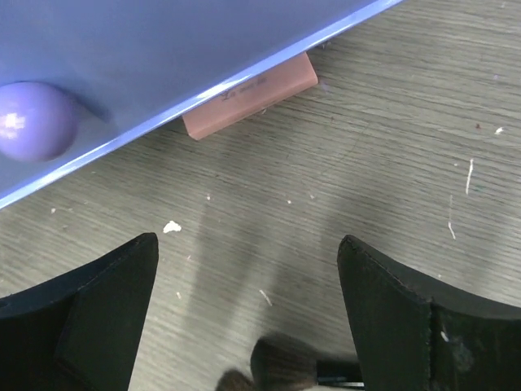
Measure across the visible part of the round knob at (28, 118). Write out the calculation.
Physical size ~ 1.7 cm
Endpoints: (28, 82), (28, 161)
Size in pixels = 161 - 82 = 79 px
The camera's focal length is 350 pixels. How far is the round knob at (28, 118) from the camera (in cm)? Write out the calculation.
Distance = focal length * physical size / size in pixels = 350 * 1.7 / 79 = 7.5 cm
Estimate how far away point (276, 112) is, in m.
0.189
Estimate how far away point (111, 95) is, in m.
0.092
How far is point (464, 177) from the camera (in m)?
0.164
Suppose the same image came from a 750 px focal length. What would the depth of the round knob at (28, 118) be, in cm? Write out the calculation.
Distance = focal length * physical size / size in pixels = 750 * 1.7 / 79 = 16.1 cm
